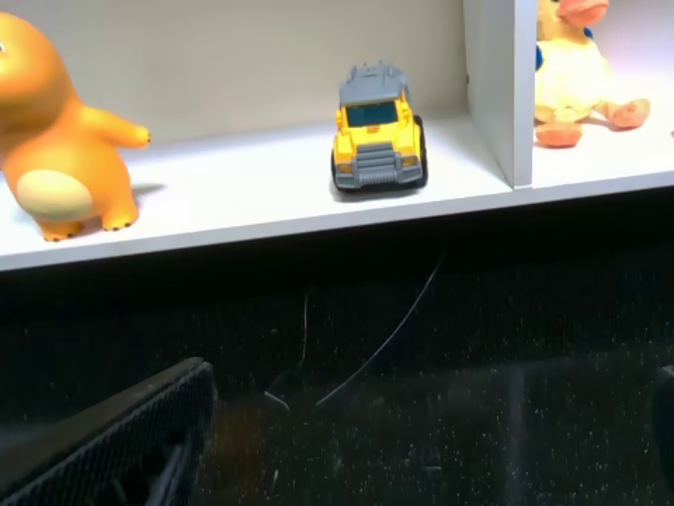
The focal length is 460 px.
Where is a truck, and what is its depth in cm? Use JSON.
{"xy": [378, 156], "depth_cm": 28.4}
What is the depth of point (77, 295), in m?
0.425
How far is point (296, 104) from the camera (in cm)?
45.3
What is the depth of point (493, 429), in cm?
26.1
